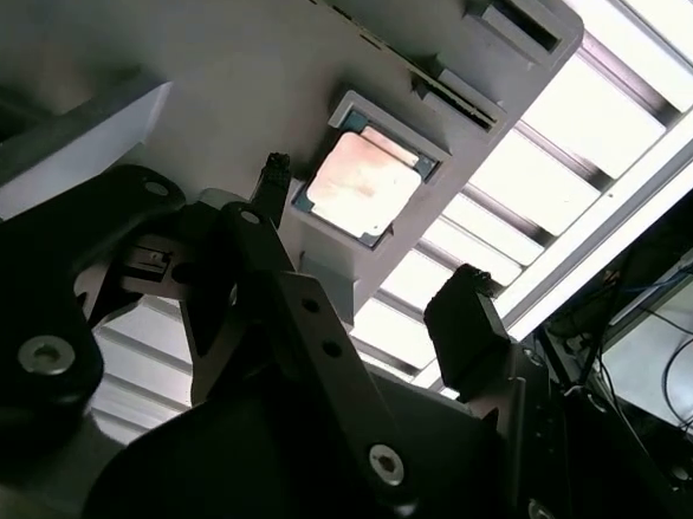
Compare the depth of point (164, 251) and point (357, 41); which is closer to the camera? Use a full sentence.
Of point (164, 251) and point (357, 41), nearest the camera position is point (164, 251).
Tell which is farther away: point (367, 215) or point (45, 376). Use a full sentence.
Of point (367, 215) and point (45, 376), the one with the larger depth is point (367, 215).
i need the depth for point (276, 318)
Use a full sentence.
Point (276, 318) lies at roughly 8.3 cm from the camera.
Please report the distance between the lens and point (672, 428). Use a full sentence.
By my estimate, point (672, 428) is 153.4 cm from the camera.
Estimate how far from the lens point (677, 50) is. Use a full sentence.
The camera is separated from point (677, 50) by 20.9 cm.
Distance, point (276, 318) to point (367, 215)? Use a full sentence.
The actual distance between point (276, 318) and point (367, 215) is close to 15.0 cm.
